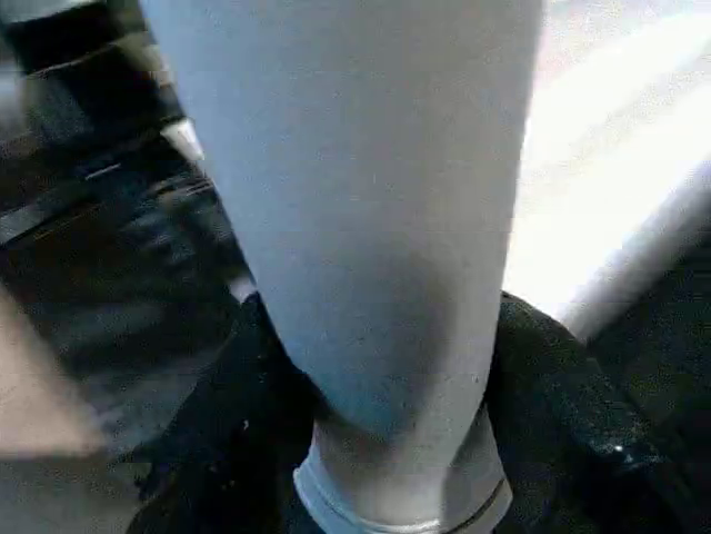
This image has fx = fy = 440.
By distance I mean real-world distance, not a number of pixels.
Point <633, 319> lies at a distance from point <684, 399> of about 32mm.
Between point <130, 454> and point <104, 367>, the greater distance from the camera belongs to point <104, 367>.
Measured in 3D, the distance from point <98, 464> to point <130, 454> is 11mm.
